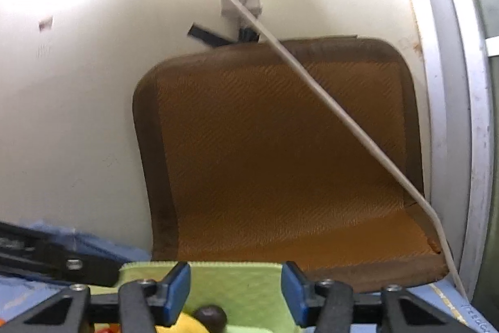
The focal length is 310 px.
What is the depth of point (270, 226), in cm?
40.0
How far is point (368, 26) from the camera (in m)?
0.348
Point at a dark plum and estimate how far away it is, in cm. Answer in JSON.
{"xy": [212, 318], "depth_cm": 22.7}
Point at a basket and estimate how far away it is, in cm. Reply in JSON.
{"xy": [241, 294], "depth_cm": 24.3}
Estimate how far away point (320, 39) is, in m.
0.345
